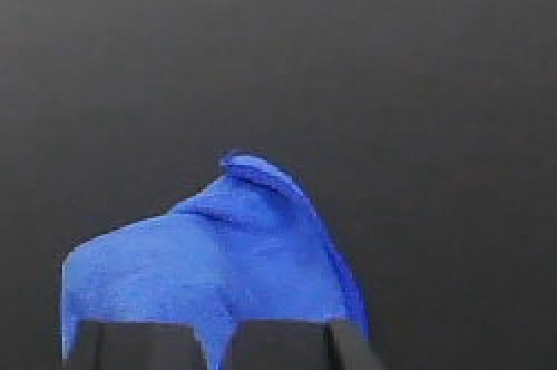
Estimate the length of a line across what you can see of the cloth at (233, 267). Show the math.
Actual span ≈ 9.5 cm
Edge pixels: (60, 324), (331, 235)
Span in pixels = √((331 - 60)² + (324 - 235)²) = 285 px
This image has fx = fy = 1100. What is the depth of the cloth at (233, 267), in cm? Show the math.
Distance = focal length · actual span / span in pixels = 1100 · 9.5 / 285 = 36.7 cm
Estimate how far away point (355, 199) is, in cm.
42.1
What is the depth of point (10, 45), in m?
0.60
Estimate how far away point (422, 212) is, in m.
0.41
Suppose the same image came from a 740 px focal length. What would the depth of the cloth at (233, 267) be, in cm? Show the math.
Distance = focal length · actual span / span in pixels = 740 · 9.5 / 285 = 24.7 cm
